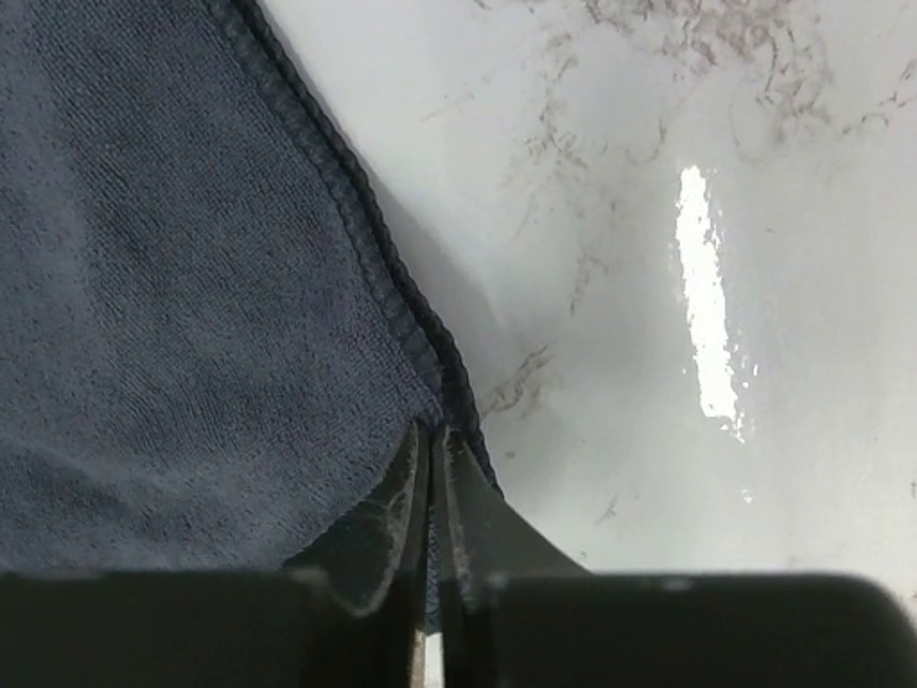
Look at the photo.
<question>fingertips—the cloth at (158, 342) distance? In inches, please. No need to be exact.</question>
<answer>~3 inches.</answer>
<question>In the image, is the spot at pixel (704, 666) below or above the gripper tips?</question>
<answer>Below.</answer>
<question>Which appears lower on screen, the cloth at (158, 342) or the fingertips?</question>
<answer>The fingertips.</answer>
